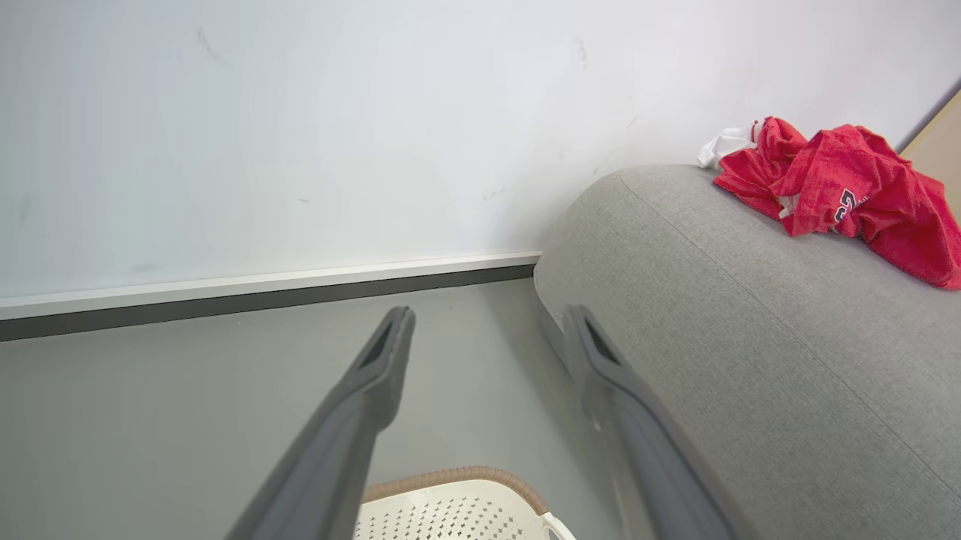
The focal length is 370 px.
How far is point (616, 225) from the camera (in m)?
0.469
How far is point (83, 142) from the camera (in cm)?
35.6
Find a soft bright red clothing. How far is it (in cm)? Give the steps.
Position in the image: (848, 180)
Endpoints: (837, 232), (873, 133)
Size in pixels = sqrt((873 - 837)**2 + (232 - 133)**2) = 105 px
Actual size ~ 11.2 cm
Depth = focal length * actual size / size in pixels = 370 * 11.2 / 105 = 39.5 cm
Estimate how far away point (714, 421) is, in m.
0.364
